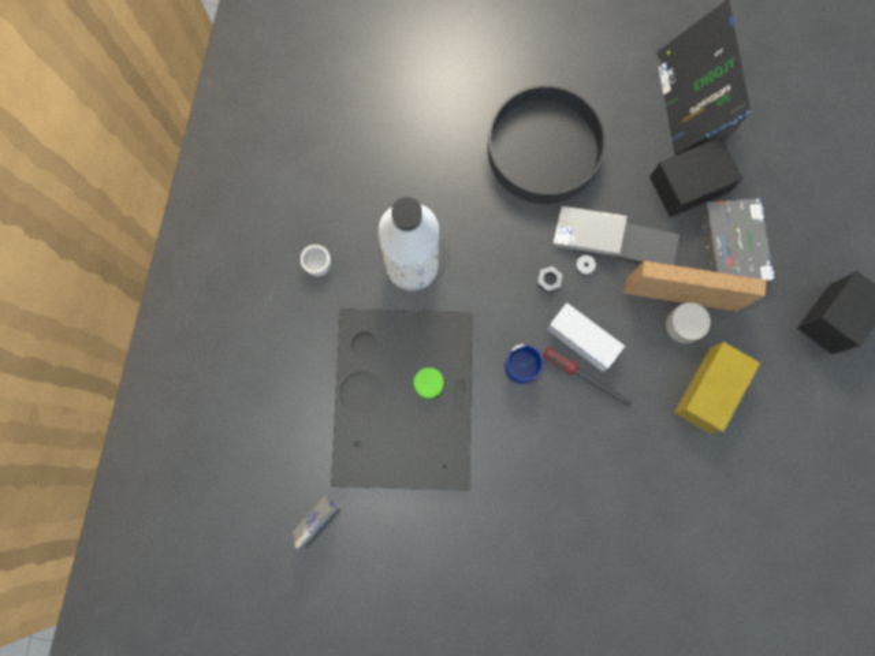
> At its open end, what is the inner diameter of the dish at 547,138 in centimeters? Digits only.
13.1
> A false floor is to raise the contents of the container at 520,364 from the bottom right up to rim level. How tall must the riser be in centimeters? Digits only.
3.6
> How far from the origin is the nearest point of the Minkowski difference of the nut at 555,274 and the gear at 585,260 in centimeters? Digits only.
2.1
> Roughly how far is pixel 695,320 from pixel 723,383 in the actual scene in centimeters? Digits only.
7.8
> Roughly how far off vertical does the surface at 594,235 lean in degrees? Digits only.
80
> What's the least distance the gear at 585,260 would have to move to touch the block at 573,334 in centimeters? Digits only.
4.6
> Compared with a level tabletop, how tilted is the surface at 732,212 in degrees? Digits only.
0
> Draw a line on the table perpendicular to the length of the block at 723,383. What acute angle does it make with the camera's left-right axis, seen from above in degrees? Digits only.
30
